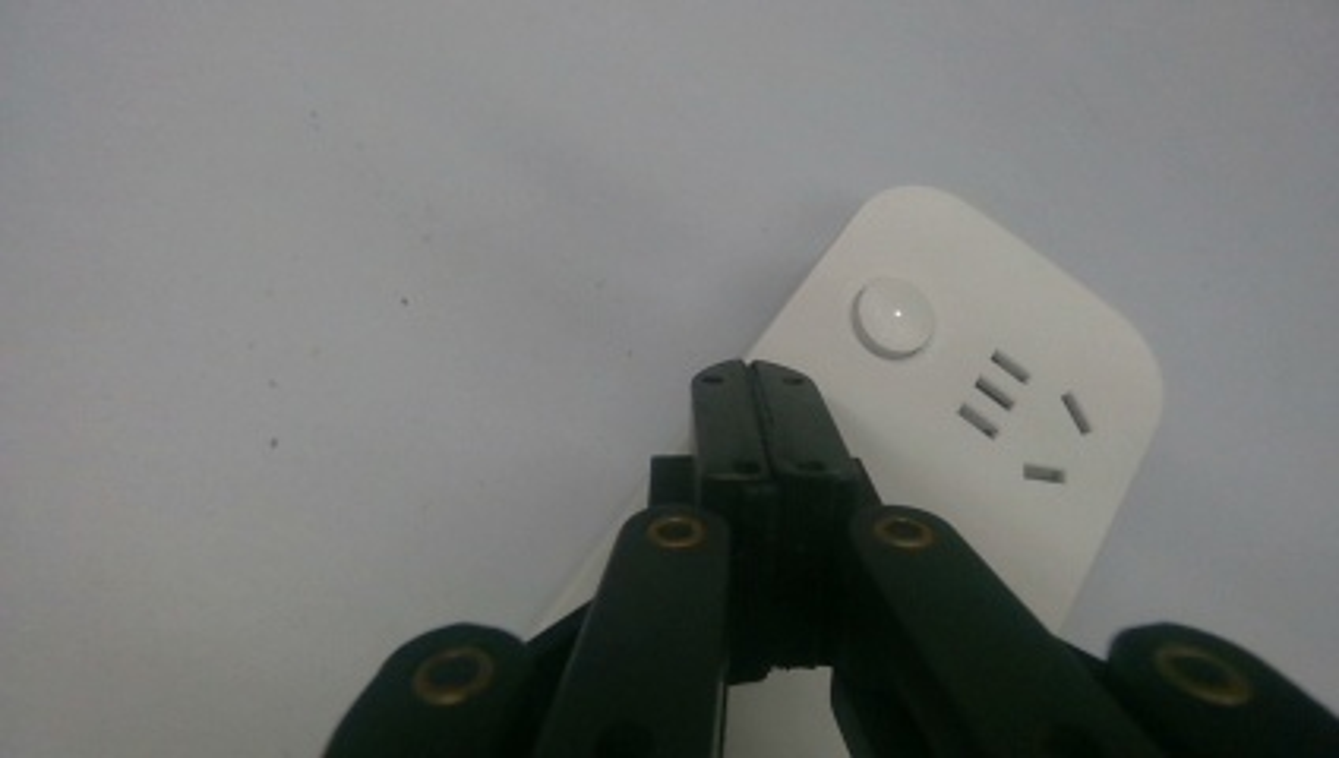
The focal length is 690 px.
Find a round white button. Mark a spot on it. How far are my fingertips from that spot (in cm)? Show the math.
Where the fingertips would meet: pixel (722, 418), depth ~ 11.2 cm
Round white button: pixel (895, 317), depth ~ 12.2 cm
Ahead = object depth - fingertip depth = 12.2 - 11.2 = 1.0 cm
Right of the fingertips ~ 3.1 cm
Down from the fingertips ~ -1.7 cm
Distance = sqrt(ahead**2 + right**2 + down**2) = sqrt(1.0**2 + 3.1**2 + (-1.7)**2) = 3.7 cm
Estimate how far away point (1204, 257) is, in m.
0.174
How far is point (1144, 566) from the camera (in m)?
0.148
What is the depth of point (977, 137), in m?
0.173
